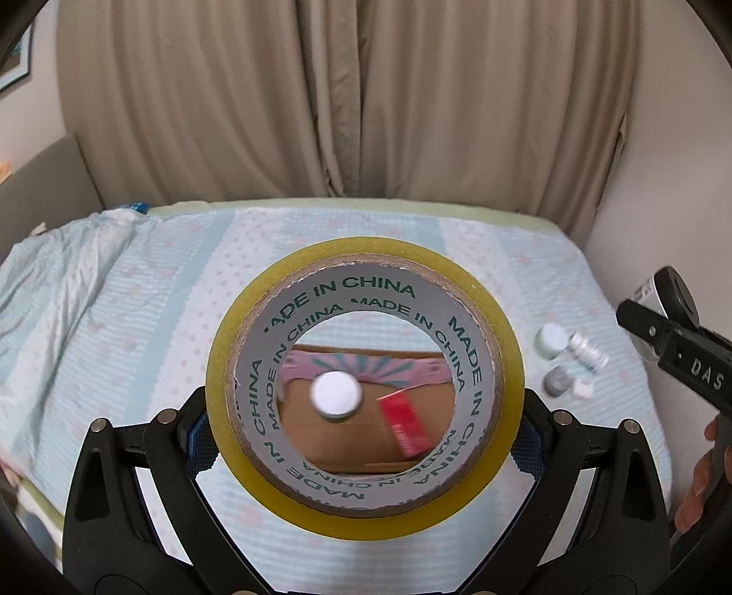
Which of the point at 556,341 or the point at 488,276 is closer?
the point at 556,341

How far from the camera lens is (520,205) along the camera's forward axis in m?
0.84

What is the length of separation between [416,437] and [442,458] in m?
0.32

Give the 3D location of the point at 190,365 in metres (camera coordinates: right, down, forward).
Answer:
(-0.319, 0.151, 0.422)

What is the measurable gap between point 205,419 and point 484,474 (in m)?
0.09

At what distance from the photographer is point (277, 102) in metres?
0.65

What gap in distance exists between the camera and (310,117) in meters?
0.67

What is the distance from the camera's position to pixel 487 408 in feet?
0.23

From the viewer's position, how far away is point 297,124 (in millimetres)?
679

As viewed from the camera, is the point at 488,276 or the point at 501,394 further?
the point at 488,276

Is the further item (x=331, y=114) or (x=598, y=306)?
(x=331, y=114)

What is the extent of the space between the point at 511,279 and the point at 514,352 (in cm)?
60.2

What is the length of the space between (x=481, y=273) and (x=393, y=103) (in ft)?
1.69

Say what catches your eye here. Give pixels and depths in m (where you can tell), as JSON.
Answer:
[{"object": "cardboard box", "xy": [347, 439], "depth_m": 0.362}, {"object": "tape roll", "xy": [364, 384]}]

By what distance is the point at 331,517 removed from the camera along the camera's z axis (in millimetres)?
55

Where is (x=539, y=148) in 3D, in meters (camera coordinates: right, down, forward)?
(0.545, -0.421, 0.689)

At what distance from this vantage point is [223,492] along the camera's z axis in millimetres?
284

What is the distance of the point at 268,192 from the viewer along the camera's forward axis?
829 millimetres
